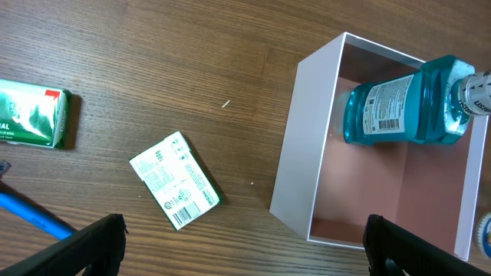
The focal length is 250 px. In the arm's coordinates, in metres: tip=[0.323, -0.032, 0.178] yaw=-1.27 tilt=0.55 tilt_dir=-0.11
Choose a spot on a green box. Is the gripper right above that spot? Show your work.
Green box: at (32, 117)
Spot straight below the gripper: (206, 177)
Error right in the picture ~ -0.156 m
Error up in the picture ~ 0.056 m
Picture right, in the arm's axes = (cos(yaw), sin(yaw)) = (cos(-1.27), sin(-1.27)) = (0.296, -0.955)
Picture up, in the arm's axes = (-sin(yaw), cos(yaw)) = (0.955, 0.296)
Move = error right * picture right + error up * picture up = -0.156 * (0.296, -0.955) + 0.056 * (0.955, 0.296) = (0.007, 0.166) m
New position = tip + move = (0.323, -0.032) + (0.007, 0.166) = (0.330, 0.134) m
Distance to move = sqrt(0.007**2 + 0.166**2) = 0.166 m
Lined up (within 0.02 m)? 0.166 >= 0.02, so no
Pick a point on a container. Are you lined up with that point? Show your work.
Container: at (295, 165)
Spot straight below the gripper: (206, 177)
Error right in the picture ~ 0.090 m
Error up in the picture ~ 0.012 m
Picture right, in the arm's axes = (cos(yaw), sin(yaw)) = (cos(-1.27), sin(-1.27)) = (0.296, -0.955)
Picture up, in the arm's axes = (-sin(yaw), cos(yaw)) = (0.955, 0.296)
Move = error right * picture right + error up * picture up = 0.090 * (0.296, -0.955) + 0.012 * (0.955, 0.296) = (0.038, -0.082) m
New position = tip + move = (0.323, -0.032) + (0.038, -0.082) = (0.361, -0.114) m
Distance to move = sqrt(0.038**2 + (-0.082)**2) = 0.090 m
Lined up (within 0.02 m)? 0.090 >= 0.02, so no
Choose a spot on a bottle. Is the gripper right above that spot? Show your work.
Bottle: at (403, 111)
Spot straight below the gripper: (206, 177)
Error right in the picture ~ 0.178 m
Error up in the picture ~ 0.066 m
Picture right, in the arm's axes = (cos(yaw), sin(yaw)) = (cos(-1.27), sin(-1.27)) = (0.296, -0.955)
Picture up, in the arm's axes = (-sin(yaw), cos(yaw)) = (0.955, 0.296)
Move = error right * picture right + error up * picture up = 0.178 * (0.296, -0.955) + 0.066 * (0.955, 0.296) = (0.116, -0.150) m
New position = tip + move = (0.323, -0.032) + (0.116, -0.150) = (0.439, -0.182) m
Distance to move = sqrt(0.116**2 + (-0.150)**2) = 0.190 m
Lined up (within 0.02 m)? 0.190 >= 0.02, so no
